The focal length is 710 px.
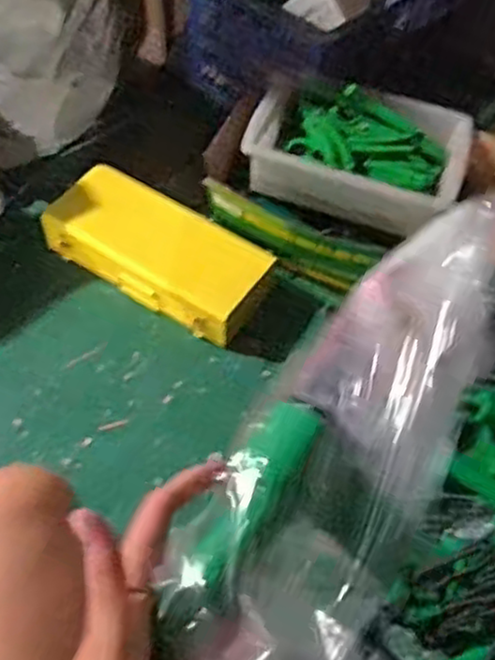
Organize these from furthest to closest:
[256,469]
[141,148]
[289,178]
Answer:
1. [141,148]
2. [289,178]
3. [256,469]

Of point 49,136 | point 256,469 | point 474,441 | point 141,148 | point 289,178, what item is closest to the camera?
point 256,469

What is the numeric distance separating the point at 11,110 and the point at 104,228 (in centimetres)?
25.5

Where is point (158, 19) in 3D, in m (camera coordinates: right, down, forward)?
(-0.178, -0.622, 1.467)

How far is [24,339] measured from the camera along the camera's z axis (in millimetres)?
1125

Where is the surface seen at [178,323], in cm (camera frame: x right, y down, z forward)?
(-10.9, -0.9, 112.6)

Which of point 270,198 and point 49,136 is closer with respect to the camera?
point 270,198

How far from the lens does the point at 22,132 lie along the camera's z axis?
4.058ft

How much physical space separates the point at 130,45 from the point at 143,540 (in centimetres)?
128.0

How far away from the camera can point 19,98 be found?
1189mm

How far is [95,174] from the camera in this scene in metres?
1.19

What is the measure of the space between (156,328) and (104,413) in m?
0.16

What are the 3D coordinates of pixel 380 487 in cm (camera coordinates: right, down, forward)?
(7.5, 8.9, 39.5)

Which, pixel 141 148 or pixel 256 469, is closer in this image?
pixel 256 469

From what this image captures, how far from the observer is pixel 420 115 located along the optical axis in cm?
117.9

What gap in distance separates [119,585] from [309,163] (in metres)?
0.85

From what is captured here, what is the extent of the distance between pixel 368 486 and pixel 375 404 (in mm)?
46

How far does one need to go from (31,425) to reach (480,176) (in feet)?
2.72

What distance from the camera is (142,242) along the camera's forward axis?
115.3cm

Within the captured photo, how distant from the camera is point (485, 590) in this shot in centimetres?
83.4

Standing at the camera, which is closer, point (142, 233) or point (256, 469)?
point (256, 469)

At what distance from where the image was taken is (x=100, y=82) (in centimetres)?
127.9

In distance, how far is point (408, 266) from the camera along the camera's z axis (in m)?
0.43
